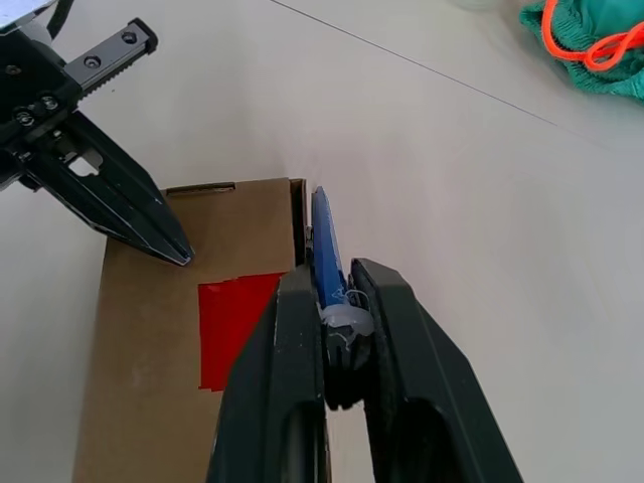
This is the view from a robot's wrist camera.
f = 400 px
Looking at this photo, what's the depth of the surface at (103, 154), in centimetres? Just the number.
15.4
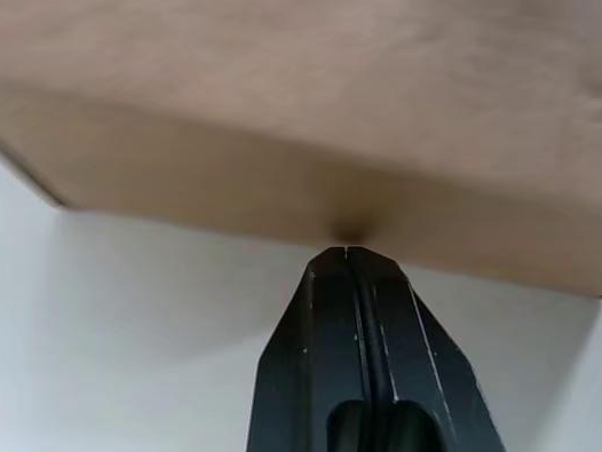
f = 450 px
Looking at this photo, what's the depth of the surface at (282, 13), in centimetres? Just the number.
5.6
